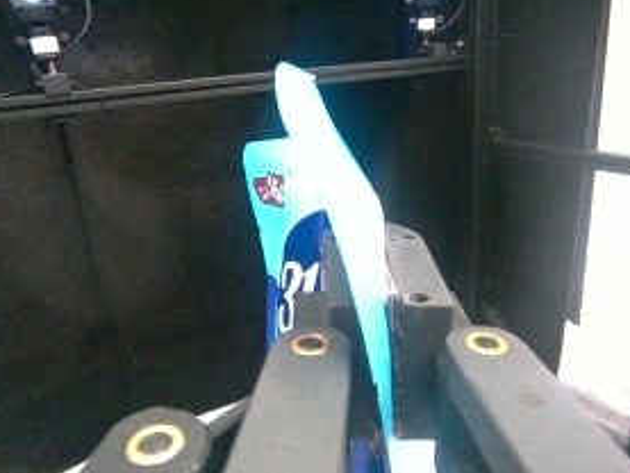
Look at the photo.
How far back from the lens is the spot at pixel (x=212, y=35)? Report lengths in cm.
About 109.0 cm.

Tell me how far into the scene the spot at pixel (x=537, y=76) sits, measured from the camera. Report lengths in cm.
About 121.8 cm.

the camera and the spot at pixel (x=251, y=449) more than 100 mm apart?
No.

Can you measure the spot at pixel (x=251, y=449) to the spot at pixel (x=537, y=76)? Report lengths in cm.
About 136.2 cm.

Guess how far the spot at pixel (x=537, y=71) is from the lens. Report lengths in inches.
About 47.8 in.

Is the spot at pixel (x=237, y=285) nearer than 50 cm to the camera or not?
No.

